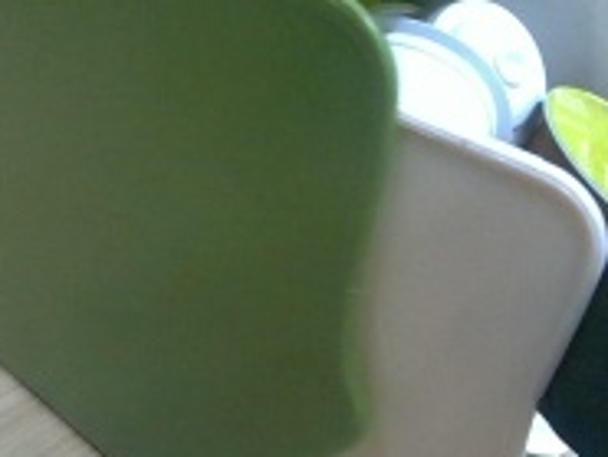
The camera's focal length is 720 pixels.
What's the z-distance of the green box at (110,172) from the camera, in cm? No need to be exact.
approx. 13 cm

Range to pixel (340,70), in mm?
approx. 92 mm

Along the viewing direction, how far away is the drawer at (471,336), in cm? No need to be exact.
approx. 9 cm

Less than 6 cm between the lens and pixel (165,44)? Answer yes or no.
no

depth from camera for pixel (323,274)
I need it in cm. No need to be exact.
approx. 11 cm

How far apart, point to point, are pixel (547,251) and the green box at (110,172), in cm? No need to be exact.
approx. 7 cm

